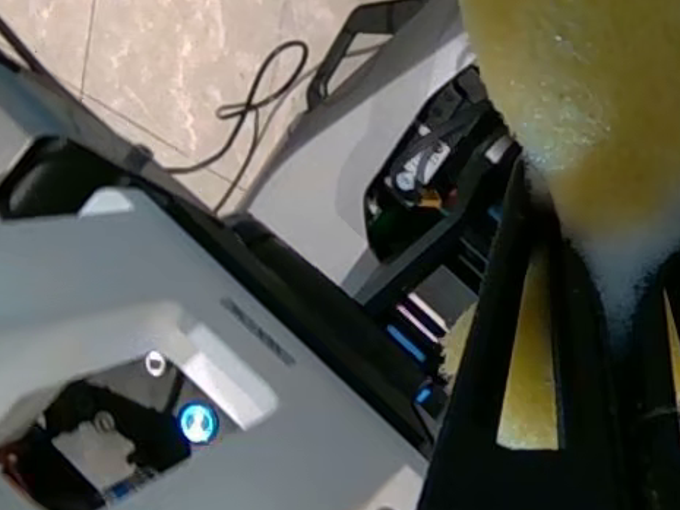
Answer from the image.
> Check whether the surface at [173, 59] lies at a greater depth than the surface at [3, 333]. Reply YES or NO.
YES
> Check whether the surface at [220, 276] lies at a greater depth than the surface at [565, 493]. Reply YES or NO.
YES
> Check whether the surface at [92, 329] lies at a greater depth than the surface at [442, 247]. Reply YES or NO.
NO
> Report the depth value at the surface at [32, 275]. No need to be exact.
It's about 33 cm away.
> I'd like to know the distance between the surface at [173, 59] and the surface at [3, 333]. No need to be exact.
Around 145 cm.
